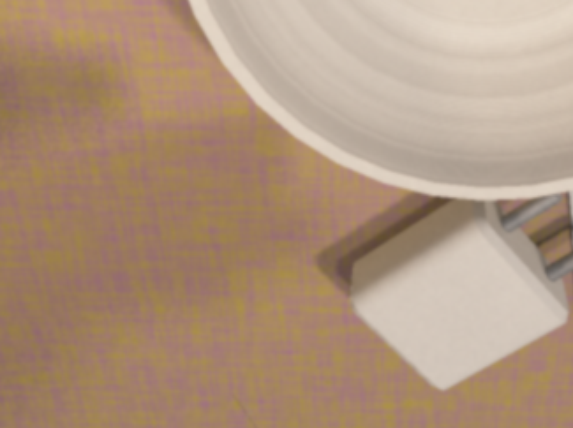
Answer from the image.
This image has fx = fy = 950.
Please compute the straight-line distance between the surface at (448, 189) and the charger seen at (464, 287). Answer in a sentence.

They're about 1.5 inches apart.

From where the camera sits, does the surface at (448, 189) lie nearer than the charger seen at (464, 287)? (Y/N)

Y

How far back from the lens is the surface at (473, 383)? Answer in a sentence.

I'd say 10.6 inches.

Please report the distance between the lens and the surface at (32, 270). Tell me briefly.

Roughly 10.3 inches.

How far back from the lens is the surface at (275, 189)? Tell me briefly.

Depth: 9.4 inches.

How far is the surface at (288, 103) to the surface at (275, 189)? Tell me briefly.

Close to 2.1 inches.

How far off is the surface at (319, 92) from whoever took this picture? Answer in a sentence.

Its depth is about 7.7 inches.

